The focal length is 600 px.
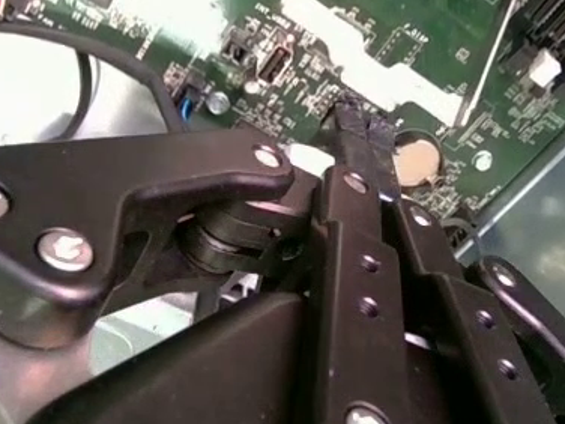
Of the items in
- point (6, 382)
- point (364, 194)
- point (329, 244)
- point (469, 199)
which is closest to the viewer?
point (6, 382)

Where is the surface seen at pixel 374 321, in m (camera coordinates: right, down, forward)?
(0.013, 0.015, 0.081)

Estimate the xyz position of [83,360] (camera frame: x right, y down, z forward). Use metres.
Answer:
(-0.024, 0.018, 0.073)

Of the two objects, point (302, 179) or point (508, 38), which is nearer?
point (302, 179)

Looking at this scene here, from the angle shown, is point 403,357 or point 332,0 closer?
point 403,357

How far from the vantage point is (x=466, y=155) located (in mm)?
222

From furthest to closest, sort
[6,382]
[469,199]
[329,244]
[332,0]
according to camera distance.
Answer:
[469,199], [332,0], [329,244], [6,382]

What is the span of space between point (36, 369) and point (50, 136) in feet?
0.59

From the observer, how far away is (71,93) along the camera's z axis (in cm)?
22.2

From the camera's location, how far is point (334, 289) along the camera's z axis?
8.4 cm

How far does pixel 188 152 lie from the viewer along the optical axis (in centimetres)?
10.2

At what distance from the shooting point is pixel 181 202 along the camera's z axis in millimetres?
97

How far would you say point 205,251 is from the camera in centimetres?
10.9

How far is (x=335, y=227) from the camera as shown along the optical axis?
3.93 inches

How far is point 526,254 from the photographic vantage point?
208mm

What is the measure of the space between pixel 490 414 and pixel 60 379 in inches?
2.05

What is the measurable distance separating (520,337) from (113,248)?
7.5 cm

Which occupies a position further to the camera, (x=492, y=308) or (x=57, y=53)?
(x=57, y=53)

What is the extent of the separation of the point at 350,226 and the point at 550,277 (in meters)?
0.12

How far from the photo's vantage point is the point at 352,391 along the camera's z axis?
67 mm

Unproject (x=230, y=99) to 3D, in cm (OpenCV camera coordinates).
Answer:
(-1.8, -3.9, 20.9)

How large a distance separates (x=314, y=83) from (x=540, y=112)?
8.3 cm

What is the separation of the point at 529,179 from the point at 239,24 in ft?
0.40
